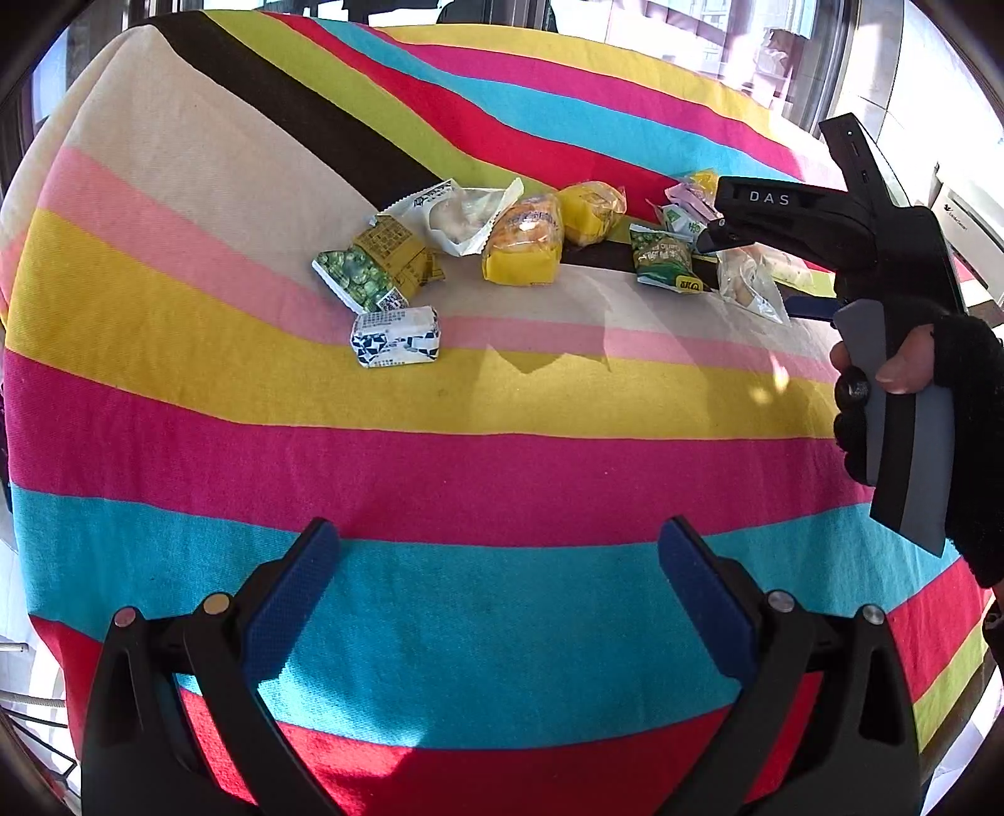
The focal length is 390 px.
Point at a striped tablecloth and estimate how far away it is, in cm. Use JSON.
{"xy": [502, 440], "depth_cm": 14.2}
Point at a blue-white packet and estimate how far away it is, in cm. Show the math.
Pixel: (395, 336)
Opposite edges: (349, 343), (441, 332)
Size in the image = √((441 − 349)² + (343 − 332)²) = 93 px
Real size ≈ 3.7 cm
Depth = focal length × real size ÷ size in the image = 390 × 3.7 ÷ 93 = 15.5 cm
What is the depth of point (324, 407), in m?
0.14
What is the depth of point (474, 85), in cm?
25.2
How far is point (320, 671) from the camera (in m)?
0.09
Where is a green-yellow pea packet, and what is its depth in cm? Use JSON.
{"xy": [376, 270], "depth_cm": 15.3}
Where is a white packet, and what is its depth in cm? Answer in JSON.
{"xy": [457, 217], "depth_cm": 18.0}
